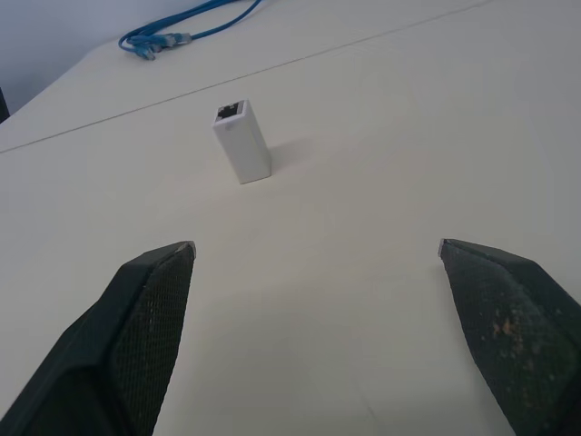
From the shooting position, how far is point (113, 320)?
0.061 m

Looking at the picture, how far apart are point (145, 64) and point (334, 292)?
1.429 feet

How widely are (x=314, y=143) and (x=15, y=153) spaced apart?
327 mm

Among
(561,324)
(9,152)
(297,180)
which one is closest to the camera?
(561,324)

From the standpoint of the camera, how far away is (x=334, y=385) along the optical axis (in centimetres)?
10.0

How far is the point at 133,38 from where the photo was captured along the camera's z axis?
0.478 m

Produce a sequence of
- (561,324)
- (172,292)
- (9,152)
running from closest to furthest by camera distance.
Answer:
(561,324) → (172,292) → (9,152)

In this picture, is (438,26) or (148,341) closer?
(148,341)

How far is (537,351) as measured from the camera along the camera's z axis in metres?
0.062

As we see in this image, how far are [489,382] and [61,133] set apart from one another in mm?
408

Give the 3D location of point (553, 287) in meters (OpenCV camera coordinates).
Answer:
(0.049, 0.013, 0.065)

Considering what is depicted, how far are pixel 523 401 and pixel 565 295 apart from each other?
21 millimetres

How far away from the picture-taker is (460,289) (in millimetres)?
89

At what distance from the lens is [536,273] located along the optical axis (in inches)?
2.69

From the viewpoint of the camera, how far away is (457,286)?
9.1 centimetres

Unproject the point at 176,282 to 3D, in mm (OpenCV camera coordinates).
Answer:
(-27, 15, 86)

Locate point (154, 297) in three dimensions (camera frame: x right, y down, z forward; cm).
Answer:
(-2.8, 1.6, 7.3)

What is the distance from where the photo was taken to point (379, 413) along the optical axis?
92 mm

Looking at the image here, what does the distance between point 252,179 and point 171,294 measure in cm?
11.4

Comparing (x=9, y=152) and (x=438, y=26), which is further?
(x=9, y=152)

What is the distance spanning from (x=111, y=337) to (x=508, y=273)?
0.073 m

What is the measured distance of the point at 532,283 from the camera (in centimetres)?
6.6

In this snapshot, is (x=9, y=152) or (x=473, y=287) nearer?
(x=473, y=287)
